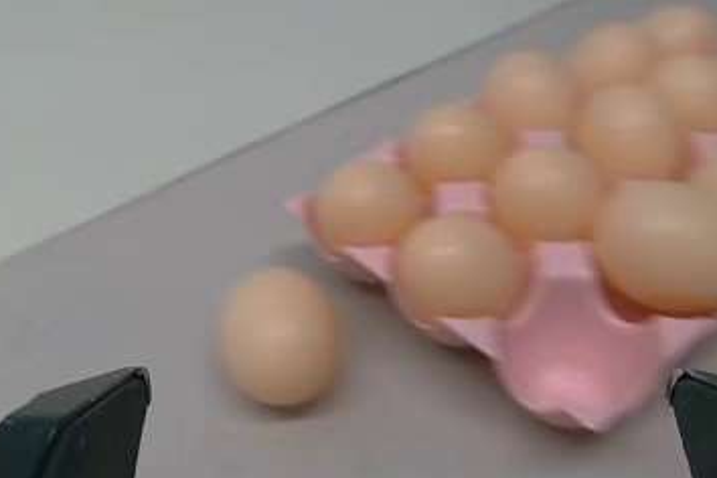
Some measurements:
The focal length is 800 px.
1. Looking at the picture, what's the actual width of the loose egg at pixel (282, 337)? Roughly is fine. Tell me briefly.
That'd be about 4 centimetres.
2. Give the depth of the loose egg at pixel (282, 337) relative to the camera. Roughly is fine. Tell me briefly.
24 centimetres from the camera.
